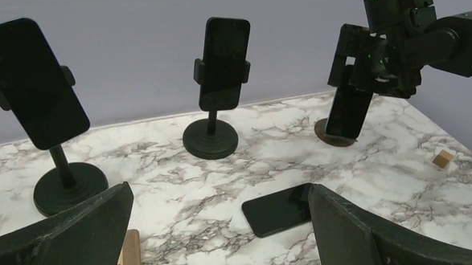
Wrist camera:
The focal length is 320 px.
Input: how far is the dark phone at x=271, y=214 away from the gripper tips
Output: approximately 39.1 centimeters
